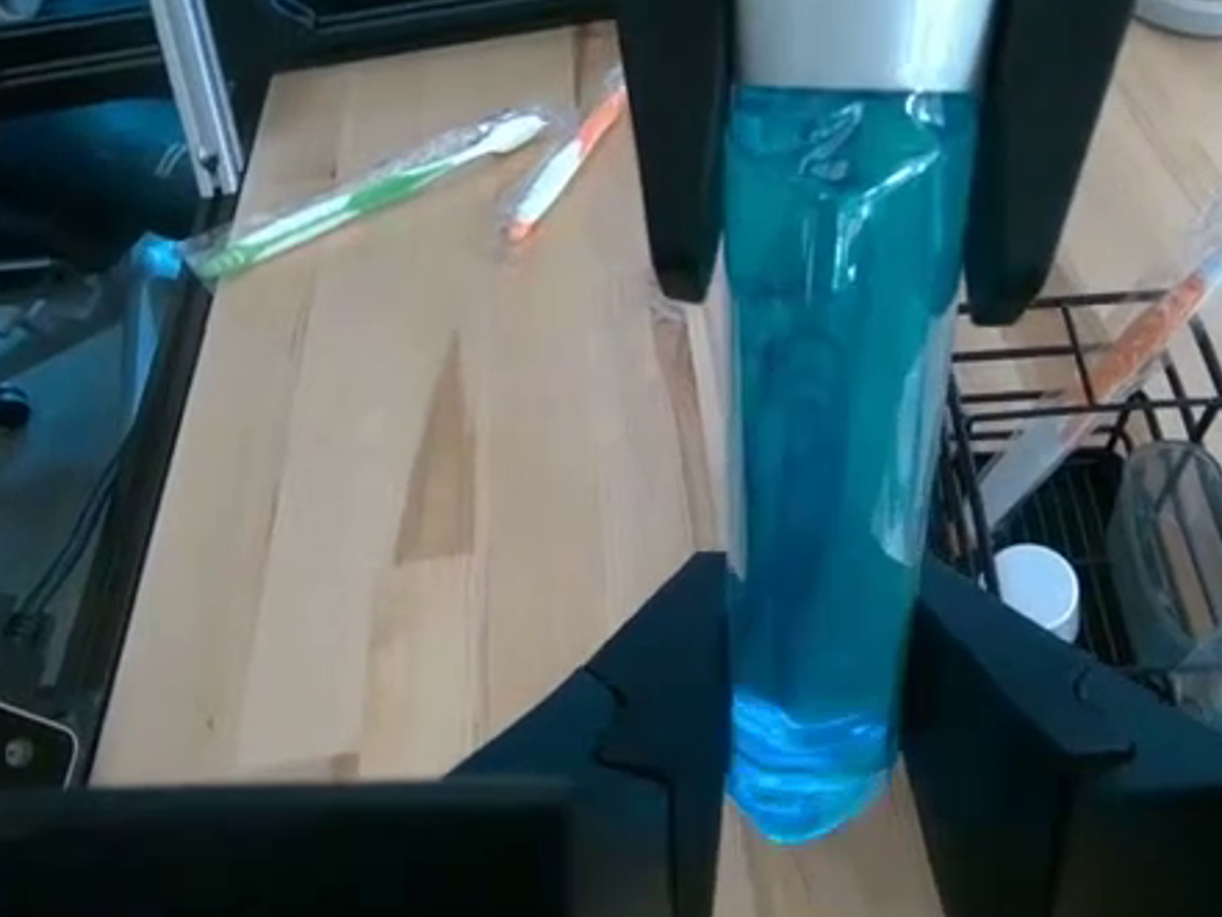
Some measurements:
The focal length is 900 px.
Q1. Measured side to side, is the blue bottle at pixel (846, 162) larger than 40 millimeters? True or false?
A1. false

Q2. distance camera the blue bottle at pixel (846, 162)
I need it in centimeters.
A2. 6.7

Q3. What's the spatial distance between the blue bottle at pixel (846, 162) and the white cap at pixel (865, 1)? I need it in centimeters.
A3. 1.1

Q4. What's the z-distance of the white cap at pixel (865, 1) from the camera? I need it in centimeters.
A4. 6.3

